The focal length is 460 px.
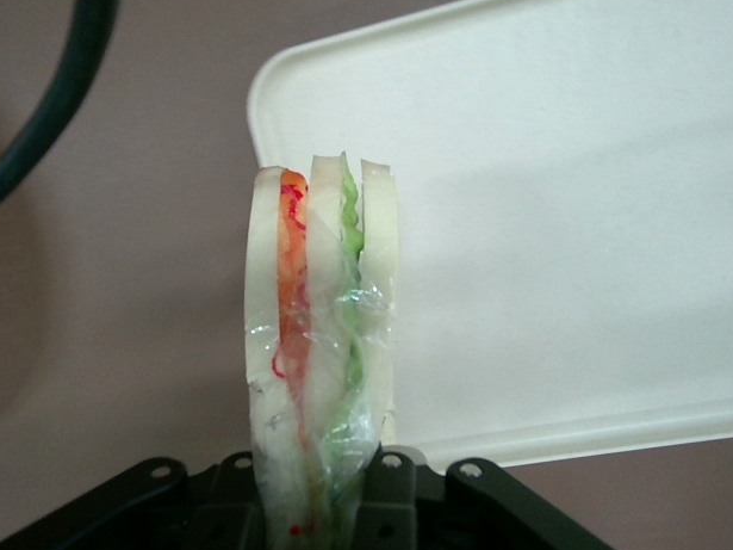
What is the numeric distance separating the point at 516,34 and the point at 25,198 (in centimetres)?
31.0

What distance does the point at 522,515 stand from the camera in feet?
0.312

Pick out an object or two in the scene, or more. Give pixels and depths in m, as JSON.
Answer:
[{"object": "sandwich", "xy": [321, 343], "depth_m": 0.109}]

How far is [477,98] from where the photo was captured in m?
0.250

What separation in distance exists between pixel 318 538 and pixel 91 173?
0.272 m

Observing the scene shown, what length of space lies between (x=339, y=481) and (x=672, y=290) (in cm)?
24.8

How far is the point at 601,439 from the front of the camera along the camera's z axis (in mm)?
290

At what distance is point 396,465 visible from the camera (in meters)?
0.114

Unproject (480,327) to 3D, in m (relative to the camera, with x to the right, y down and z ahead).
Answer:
(0.069, 0.032, 0.279)

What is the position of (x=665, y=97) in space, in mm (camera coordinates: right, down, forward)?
(157, -93, 242)

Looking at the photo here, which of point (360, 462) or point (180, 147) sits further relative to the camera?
point (180, 147)

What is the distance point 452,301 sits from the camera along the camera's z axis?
0.277 metres

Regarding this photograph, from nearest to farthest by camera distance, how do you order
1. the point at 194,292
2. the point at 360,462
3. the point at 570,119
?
1. the point at 360,462
2. the point at 570,119
3. the point at 194,292

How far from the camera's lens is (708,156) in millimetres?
247

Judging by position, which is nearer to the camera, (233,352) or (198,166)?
(198,166)

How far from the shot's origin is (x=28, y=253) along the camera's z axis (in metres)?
0.301

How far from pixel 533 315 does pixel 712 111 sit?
141 mm

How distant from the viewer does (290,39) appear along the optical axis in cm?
25.5
